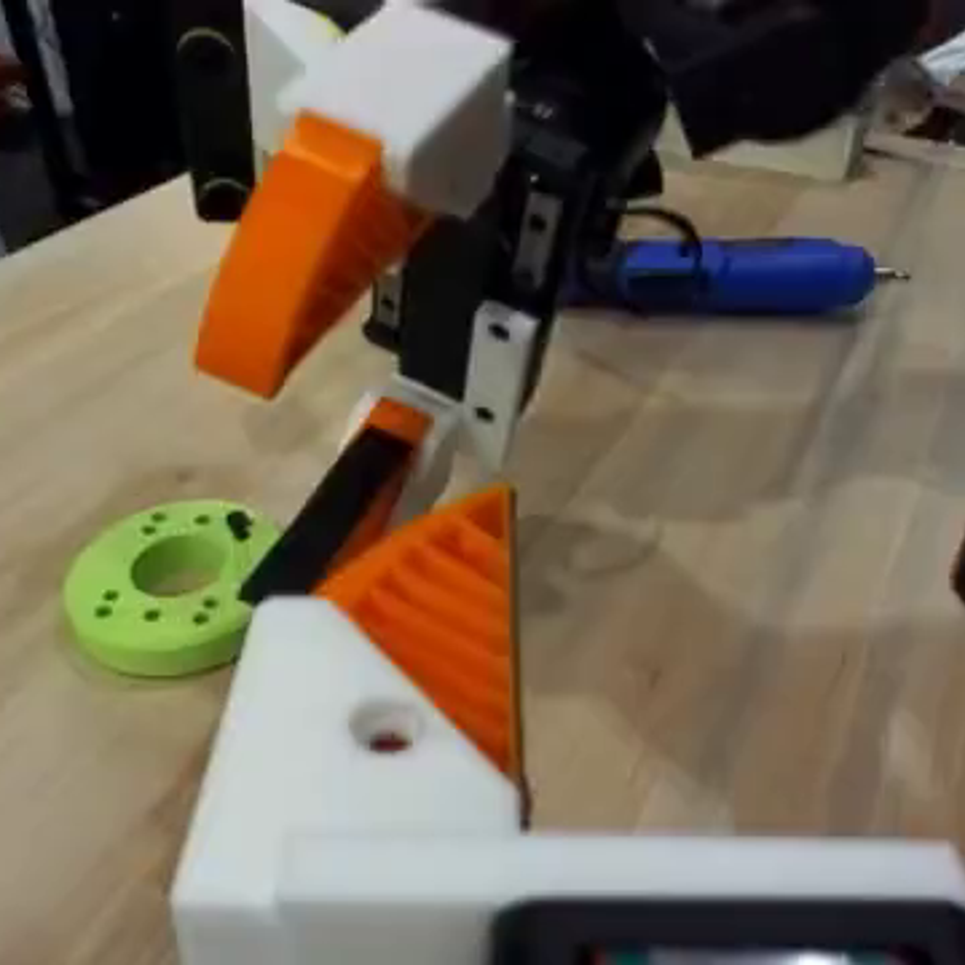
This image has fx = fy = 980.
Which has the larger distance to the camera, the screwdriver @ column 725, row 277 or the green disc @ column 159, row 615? The screwdriver.
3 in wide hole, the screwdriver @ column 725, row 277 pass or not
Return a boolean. True
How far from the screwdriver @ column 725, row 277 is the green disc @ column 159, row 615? 38.7 cm.
